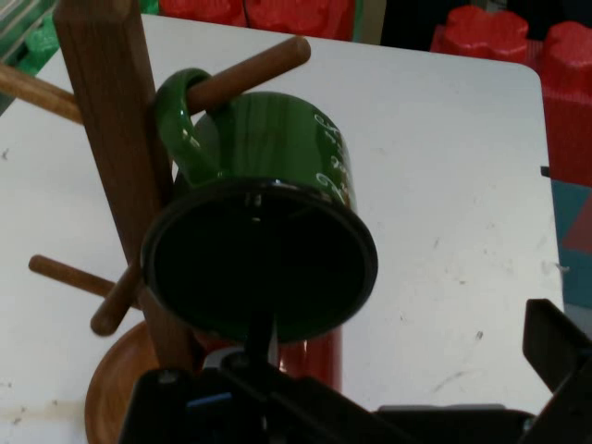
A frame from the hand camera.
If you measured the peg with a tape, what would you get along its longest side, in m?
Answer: Measured end to end, the peg is approximately 0.046 m.
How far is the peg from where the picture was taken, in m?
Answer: Measured from the camera, the peg is 0.187 m away.
